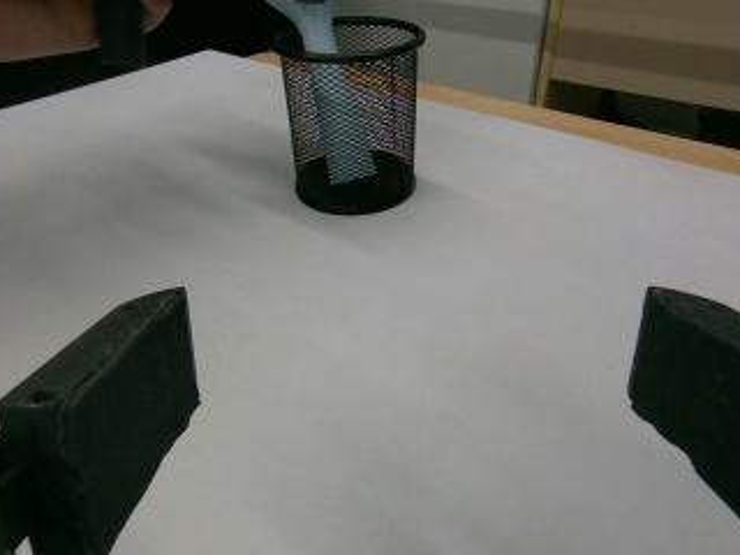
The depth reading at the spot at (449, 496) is 17 centimetres.
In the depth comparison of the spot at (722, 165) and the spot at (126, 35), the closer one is the spot at (126, 35).
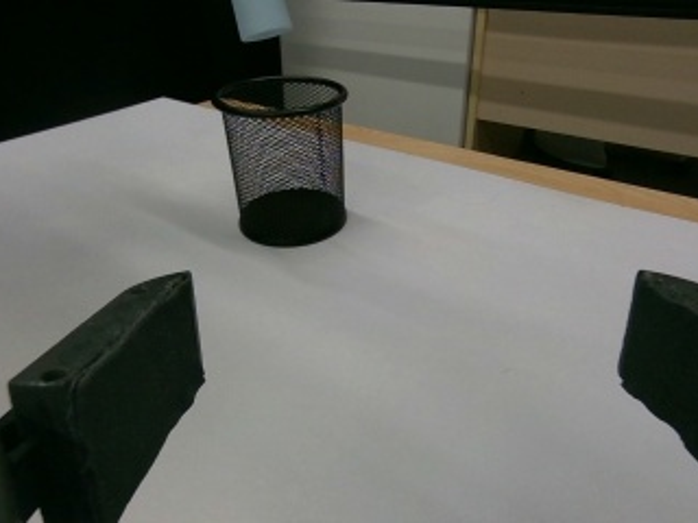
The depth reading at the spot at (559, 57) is 127 centimetres.
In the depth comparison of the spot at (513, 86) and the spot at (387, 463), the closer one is the spot at (387, 463).
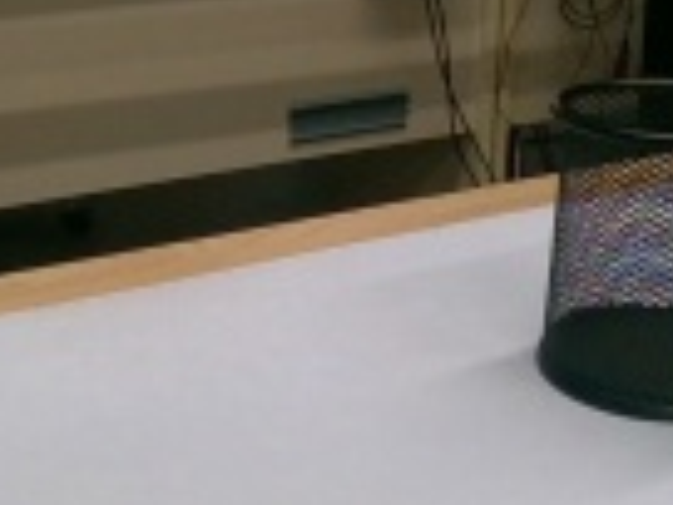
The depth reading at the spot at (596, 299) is 36 centimetres.
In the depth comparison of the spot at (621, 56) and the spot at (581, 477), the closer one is the spot at (581, 477).
